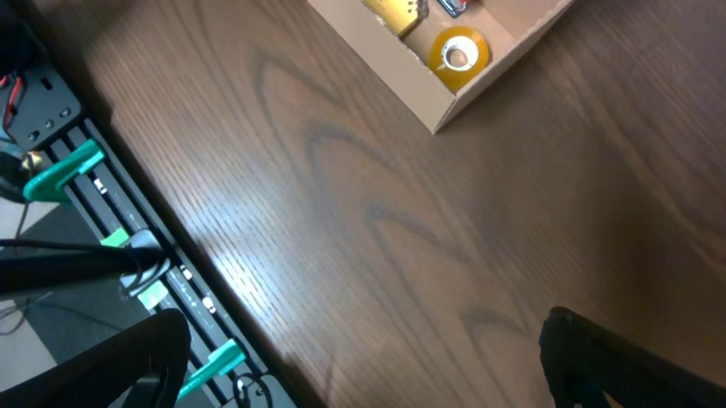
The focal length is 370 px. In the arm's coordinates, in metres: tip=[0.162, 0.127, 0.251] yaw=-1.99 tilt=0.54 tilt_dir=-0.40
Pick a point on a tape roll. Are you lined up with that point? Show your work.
Tape roll: at (459, 50)
Where the gripper would land: (363, 268)
Gap right in the image: about 0.093 m
Gap up in the image: about 0.213 m
Image right, in the arm's axes = (cos(yaw), sin(yaw)) = (cos(-1.99), sin(-1.99)) = (-0.407, -0.913)
Image up, in the arm's axes = (-sin(yaw), cos(yaw)) = (0.913, -0.407)
Move = gap right * image right + gap up * image up = 0.093 * (-0.407, -0.913) + 0.213 * (0.913, -0.407) = (0.157, -0.172) m
New position = tip + move = (0.162, 0.127) + (0.157, -0.172) = (0.319, -0.045) m
Distance to move = sqrt(0.157^2 + (-0.172)^2) = 0.233 m
Lined up (within 0.02 m)? 0.233 >= 0.02, so no
